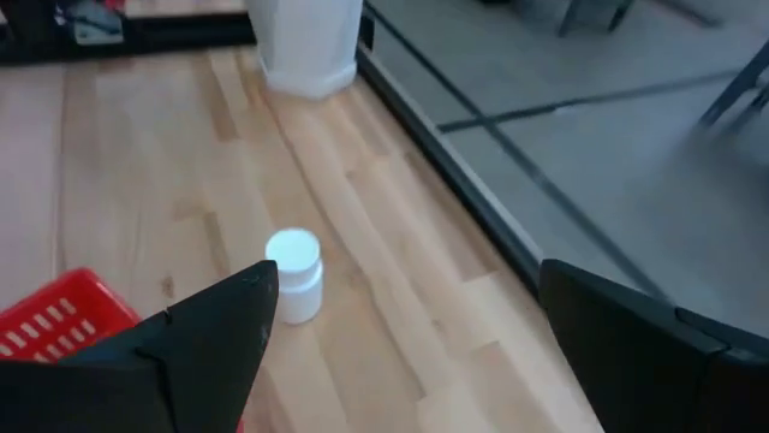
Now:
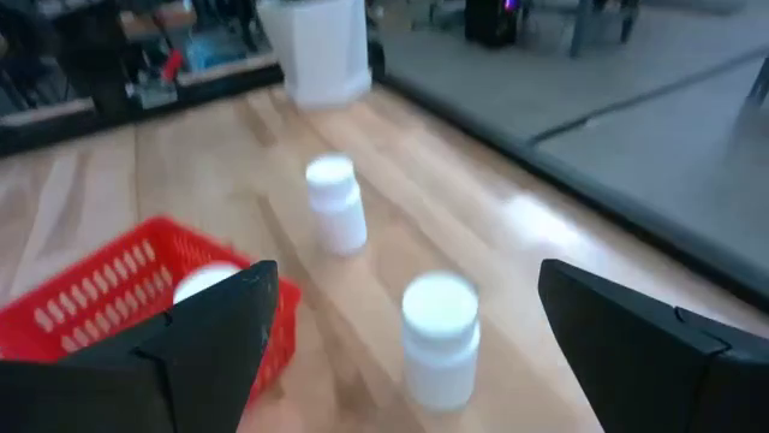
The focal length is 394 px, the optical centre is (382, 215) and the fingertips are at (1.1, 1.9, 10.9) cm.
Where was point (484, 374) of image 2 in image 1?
out of view
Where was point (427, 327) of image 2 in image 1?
out of view
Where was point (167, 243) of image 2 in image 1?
[90, 299]
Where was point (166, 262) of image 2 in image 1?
[88, 317]
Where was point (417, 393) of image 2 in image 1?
out of view
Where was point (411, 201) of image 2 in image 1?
[371, 258]
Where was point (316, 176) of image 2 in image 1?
[282, 257]
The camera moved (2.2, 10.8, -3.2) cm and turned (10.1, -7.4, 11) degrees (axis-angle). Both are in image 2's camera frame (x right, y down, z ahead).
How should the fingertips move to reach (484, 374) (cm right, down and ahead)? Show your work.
Match in image 1: out of view, so can't triangulate
Estimated depth ≈ 22.7 cm
Right of the camera ≈ 6.0 cm
Down from the camera ≈ 9.3 cm
Offset = (right, down, depth) - fingertips = (6.0, 9.3, 22.7) - (1.1, 1.9, 10.9) = (4.9, 7.4, 11.8) cm
If I closed now, would that point be between the fingertips? no
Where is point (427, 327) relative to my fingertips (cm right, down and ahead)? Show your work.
Match in image 1: out of view, so can't triangulate
Estimated depth ≈ 17.5 cm
Right of the camera = (x - centre x) * depth / focal length = (427 - 382) * 17.5 / 394 = 2.0 cm
Down from the camera = (y - centre y) * depth / focal length = (327 - 215) * 17.5 / 394 = 5.0 cm
Offset = (right, down, depth) - fingertips = (2.0, 5.0, 17.5) - (1.1, 1.9, 10.9) = (0.9, 3.1, 6.6) cm
If I closed now, would that point be between the fingertips? no
